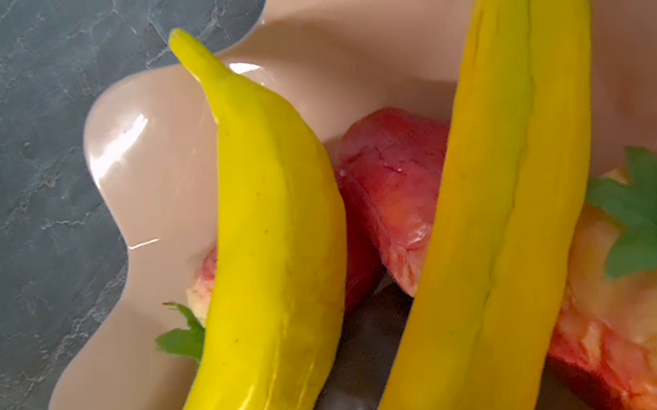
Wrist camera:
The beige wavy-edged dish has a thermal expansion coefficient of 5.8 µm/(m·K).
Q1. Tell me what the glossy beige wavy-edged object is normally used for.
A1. Holding or serving food

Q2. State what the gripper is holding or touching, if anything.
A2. Nothing visible; no gripper in view

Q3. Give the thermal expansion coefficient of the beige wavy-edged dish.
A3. 5.8 µm/(m·K)

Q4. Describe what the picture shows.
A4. Two yellow bananas lie over reddish fruits, a dark fruit and green leaves on a glossy, wavy-edged beige dish, with a grey veined surface beside it.

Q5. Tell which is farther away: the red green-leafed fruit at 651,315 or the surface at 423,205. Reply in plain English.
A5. The surface at 423,205.

